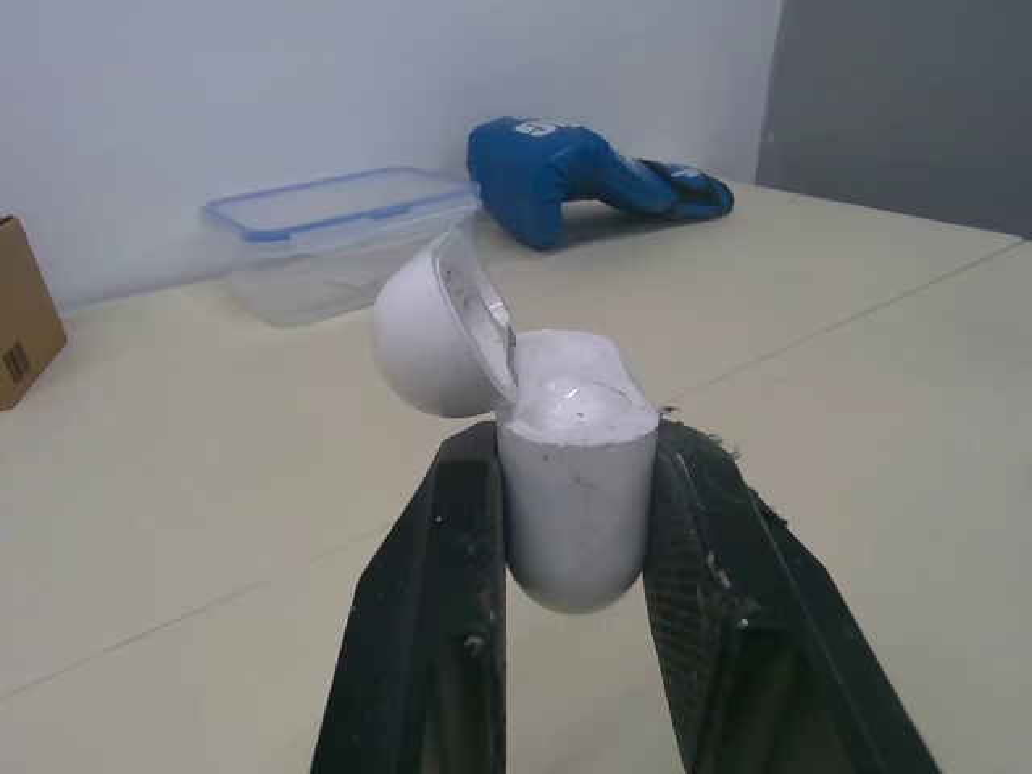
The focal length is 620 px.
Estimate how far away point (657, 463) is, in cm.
7.9
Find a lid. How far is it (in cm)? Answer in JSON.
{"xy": [445, 339], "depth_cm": 7.6}
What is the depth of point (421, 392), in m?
0.080
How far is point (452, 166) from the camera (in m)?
0.672
